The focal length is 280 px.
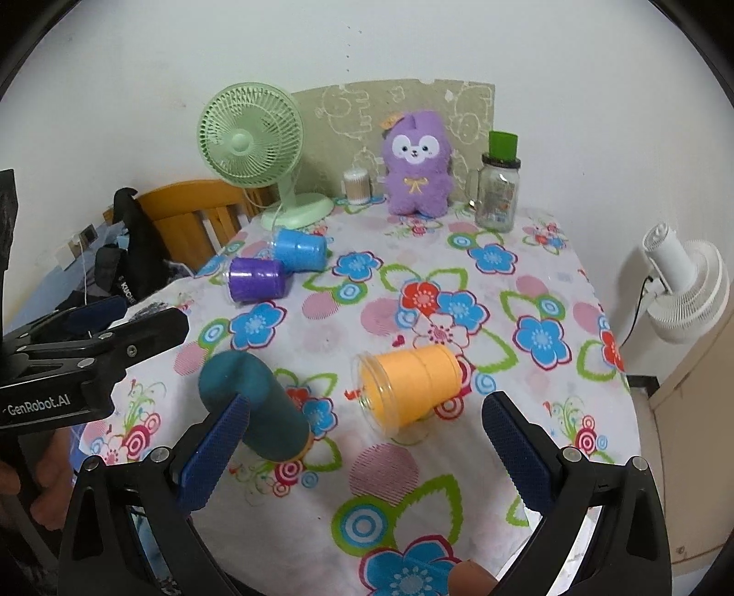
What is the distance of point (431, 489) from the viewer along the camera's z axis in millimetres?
199

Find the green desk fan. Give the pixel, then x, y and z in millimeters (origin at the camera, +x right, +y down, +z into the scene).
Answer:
(257, 146), at (-186, -289, 402)

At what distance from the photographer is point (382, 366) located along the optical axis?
21.4 cm

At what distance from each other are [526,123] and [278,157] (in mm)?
508

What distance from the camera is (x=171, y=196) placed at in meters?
0.709

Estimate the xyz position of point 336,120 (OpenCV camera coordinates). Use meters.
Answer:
(-0.064, -0.435, 0.527)

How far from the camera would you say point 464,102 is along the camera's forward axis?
0.432m

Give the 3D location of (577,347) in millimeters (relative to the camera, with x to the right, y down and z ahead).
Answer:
(262, 41, 275)

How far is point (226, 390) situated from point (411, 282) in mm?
293

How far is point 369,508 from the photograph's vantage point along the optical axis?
193mm

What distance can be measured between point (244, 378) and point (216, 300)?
0.994 feet

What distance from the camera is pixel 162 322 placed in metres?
0.108

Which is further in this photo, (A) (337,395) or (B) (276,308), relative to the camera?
(B) (276,308)

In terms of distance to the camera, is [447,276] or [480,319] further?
[447,276]

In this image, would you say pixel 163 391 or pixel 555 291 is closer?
pixel 163 391

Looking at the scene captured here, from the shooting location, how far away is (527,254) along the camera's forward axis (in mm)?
420

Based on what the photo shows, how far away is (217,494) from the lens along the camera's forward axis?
0.664ft

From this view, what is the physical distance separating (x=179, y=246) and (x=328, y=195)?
25.18 inches
